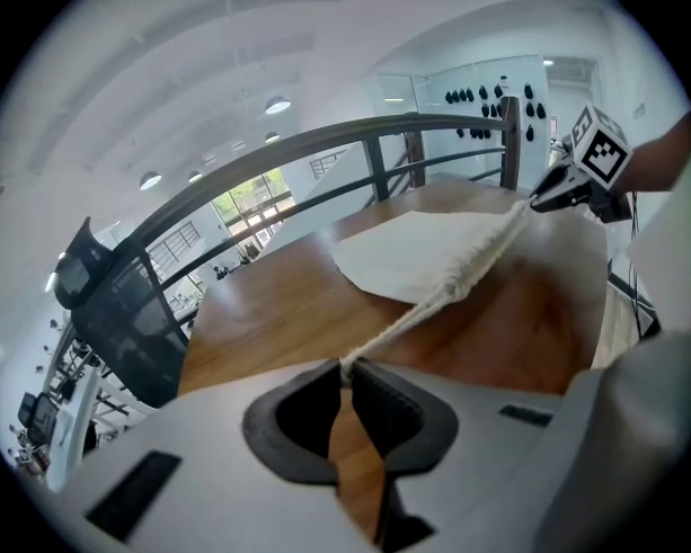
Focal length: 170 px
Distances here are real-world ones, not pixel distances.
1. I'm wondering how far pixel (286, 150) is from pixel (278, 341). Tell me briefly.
The estimated distance from pixel (286, 150) to pixel (278, 341) is 56.3cm.
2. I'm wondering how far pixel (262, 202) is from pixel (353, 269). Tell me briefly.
The estimated distance from pixel (262, 202) to pixel (353, 269) is 603.4cm.
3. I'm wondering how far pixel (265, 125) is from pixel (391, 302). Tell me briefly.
The estimated distance from pixel (265, 125) to pixel (391, 302) is 653.3cm.
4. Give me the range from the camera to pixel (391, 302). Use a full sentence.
From where the picture was taken, pixel (391, 302) is about 22.6cm away.
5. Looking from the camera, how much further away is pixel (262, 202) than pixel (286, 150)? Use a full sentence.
How much farther pixel (262, 202) is than pixel (286, 150) from the camera: 459.3cm.
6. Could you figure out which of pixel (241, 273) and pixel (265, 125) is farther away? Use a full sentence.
Of pixel (241, 273) and pixel (265, 125), the one with the larger depth is pixel (265, 125).
